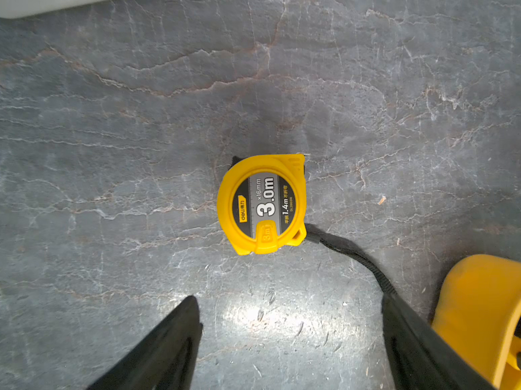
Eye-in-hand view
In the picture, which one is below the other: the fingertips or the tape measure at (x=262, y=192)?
The fingertips.
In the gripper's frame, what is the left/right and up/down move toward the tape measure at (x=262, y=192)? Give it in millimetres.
Left by 17 millimetres / up by 20 millimetres.
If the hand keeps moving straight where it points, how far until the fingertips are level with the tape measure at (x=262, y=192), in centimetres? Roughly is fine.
6 centimetres.
